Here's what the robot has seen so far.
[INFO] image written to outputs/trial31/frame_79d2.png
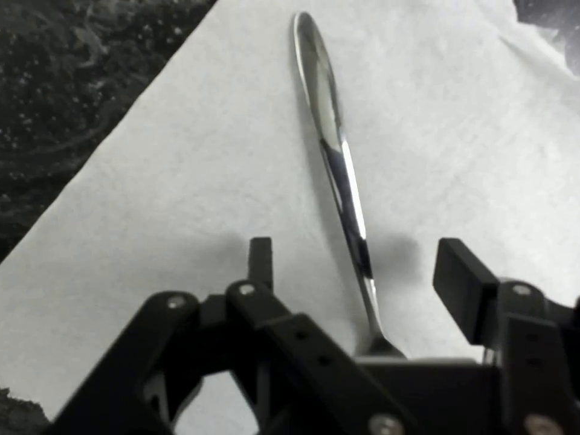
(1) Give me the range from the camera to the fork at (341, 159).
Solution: Measured from the camera, the fork at (341, 159) is 17cm away.
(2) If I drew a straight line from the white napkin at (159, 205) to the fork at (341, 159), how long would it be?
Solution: Measured point to point, the white napkin at (159, 205) and the fork at (341, 159) are 7cm apart.
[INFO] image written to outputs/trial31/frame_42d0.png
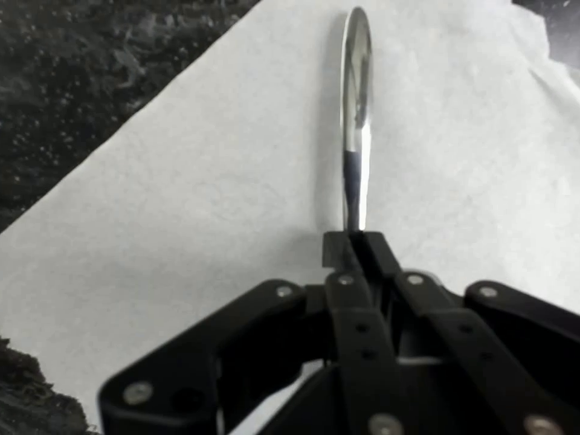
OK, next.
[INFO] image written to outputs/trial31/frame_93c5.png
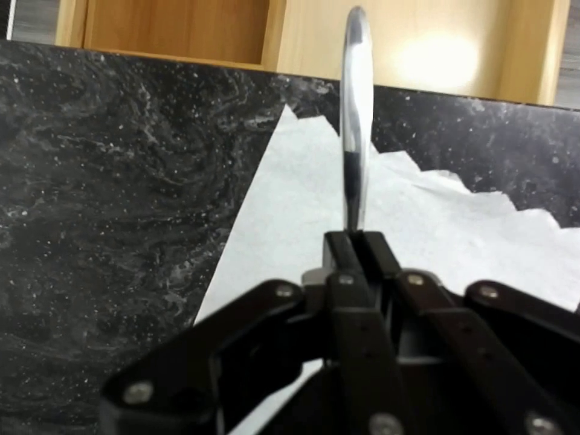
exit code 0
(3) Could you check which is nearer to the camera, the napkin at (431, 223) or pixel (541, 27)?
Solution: Depth-wise, of the napkin at (431, 223) and pixel (541, 27), the nearer is the napkin at (431, 223).
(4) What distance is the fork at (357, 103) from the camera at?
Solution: Measured from the camera, the fork at (357, 103) is 17cm away.
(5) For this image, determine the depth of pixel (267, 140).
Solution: From the look of it, pixel (267, 140) is 26cm from the camera.
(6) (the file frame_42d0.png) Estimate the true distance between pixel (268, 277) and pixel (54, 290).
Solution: Straight-line distance, pixel (268, 277) to pixel (54, 290): 9cm.
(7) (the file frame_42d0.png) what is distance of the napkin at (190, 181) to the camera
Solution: The napkin at (190, 181) has a depth from the camera of 18cm.
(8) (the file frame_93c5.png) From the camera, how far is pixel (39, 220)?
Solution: Looking through the camera, pixel (39, 220) is about 27cm away.
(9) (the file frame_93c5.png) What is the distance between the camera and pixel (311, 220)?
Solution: The depth of pixel (311, 220) is 26cm.
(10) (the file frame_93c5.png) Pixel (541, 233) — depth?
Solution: The range from the camera to pixel (541, 233) is 26cm.
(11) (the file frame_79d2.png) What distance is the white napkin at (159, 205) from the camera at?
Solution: The z-distance from the camera to the white napkin at (159, 205) is 17cm.
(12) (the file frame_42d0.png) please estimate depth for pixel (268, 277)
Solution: The distance between the lens and pixel (268, 277) is 19cm.
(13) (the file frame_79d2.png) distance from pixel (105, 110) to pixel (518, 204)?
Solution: distance from pixel (105, 110) to pixel (518, 204) is roughly 17cm
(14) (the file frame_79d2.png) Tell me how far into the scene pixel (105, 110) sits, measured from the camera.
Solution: From the lens, pixel (105, 110) is about 17cm away.
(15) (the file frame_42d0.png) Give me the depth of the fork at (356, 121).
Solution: From the lens, the fork at (356, 121) is about 17cm away.
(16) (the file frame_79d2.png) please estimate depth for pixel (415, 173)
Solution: Pixel (415, 173) lies at roughly 18cm from the camera.
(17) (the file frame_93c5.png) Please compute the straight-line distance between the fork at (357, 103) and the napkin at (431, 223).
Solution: The distance separating the fork at (357, 103) and the napkin at (431, 223) is roughly 12cm.
